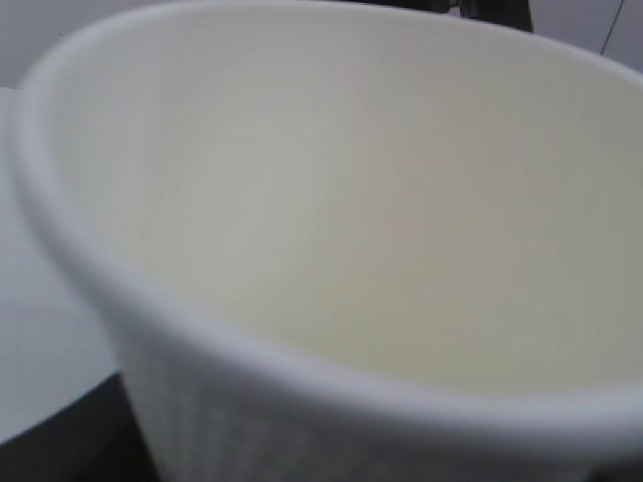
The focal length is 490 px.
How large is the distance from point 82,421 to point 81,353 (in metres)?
0.180

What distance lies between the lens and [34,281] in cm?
26.9

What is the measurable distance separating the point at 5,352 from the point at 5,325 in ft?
0.058

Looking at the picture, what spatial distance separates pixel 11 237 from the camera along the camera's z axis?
11.63 inches

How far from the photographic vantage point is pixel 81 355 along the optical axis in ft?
0.771

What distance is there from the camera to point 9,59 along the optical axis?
62.9cm

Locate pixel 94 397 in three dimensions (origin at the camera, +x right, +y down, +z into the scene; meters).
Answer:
(-0.038, 0.029, 0.084)

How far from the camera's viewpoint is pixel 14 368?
223 millimetres

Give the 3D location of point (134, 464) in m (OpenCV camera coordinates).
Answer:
(-0.034, 0.044, 0.091)

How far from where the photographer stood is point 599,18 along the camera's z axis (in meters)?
1.508

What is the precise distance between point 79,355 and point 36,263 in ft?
0.250

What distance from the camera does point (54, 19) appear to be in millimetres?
628

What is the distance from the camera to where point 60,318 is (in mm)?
251

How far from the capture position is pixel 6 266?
27.5 centimetres

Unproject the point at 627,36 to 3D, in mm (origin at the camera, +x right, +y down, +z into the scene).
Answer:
(949, -584, 1545)
